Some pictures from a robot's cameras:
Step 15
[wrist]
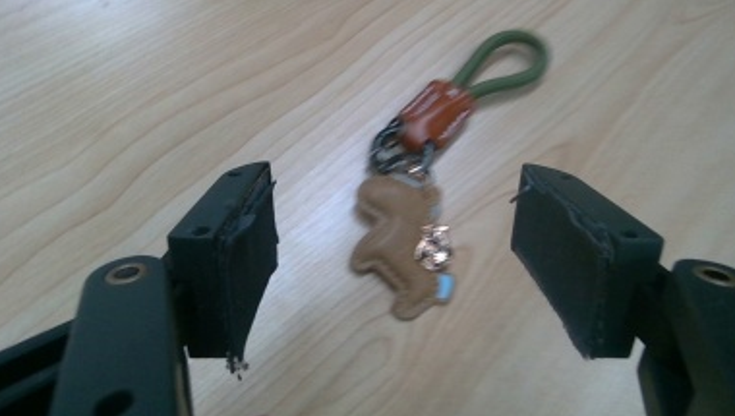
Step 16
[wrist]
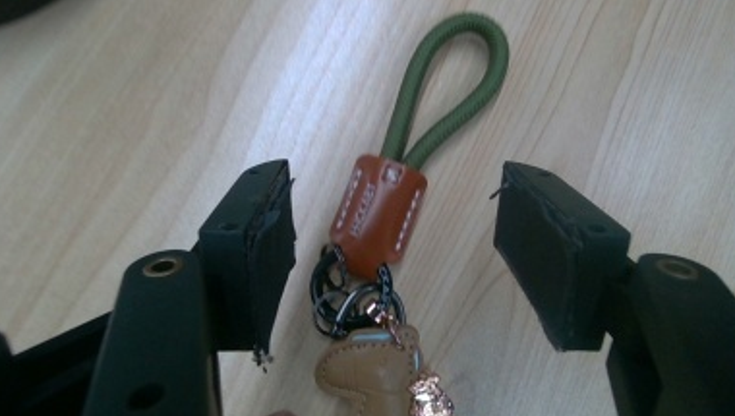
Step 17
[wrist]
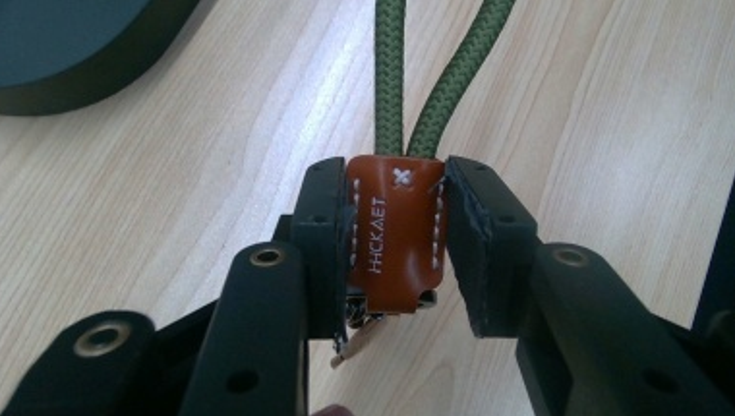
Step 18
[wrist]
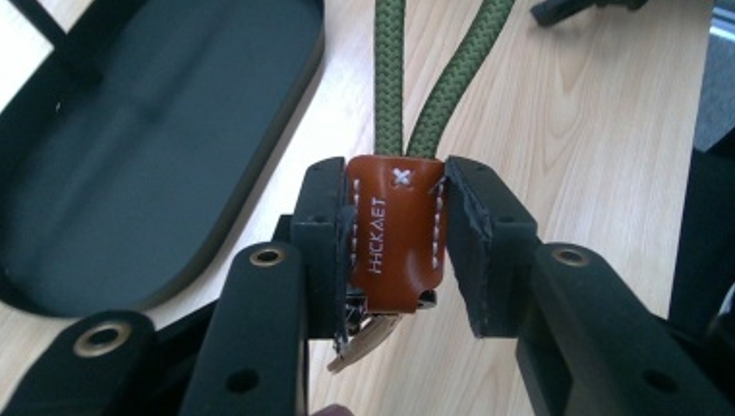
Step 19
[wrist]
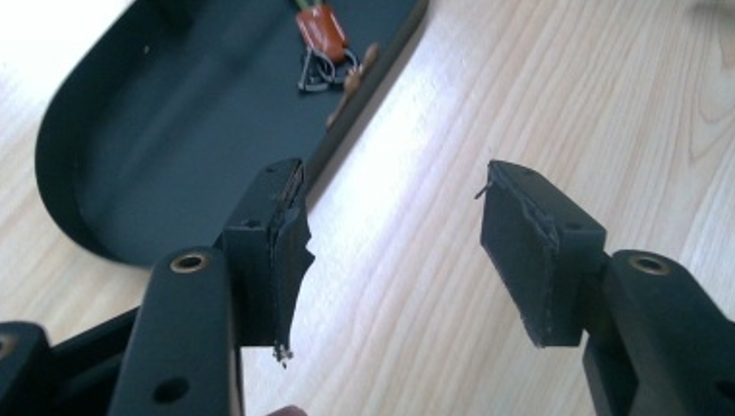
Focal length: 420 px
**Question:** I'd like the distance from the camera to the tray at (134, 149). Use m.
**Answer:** 0.260 m

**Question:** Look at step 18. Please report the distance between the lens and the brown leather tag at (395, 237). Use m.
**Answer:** 0.098 m

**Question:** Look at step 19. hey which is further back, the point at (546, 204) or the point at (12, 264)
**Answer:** the point at (12, 264)

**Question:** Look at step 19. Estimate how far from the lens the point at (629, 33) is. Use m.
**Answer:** 0.264 m

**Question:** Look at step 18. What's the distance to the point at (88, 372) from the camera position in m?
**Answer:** 0.053 m

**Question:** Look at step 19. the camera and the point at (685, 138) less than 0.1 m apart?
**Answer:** no

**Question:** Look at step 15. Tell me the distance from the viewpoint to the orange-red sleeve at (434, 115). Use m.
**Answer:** 0.190 m

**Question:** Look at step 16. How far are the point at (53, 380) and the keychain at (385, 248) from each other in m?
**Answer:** 0.093 m

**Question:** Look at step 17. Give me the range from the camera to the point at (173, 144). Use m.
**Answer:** 0.201 m

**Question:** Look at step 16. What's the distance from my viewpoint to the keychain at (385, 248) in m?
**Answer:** 0.140 m

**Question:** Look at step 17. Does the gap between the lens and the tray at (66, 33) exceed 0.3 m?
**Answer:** no

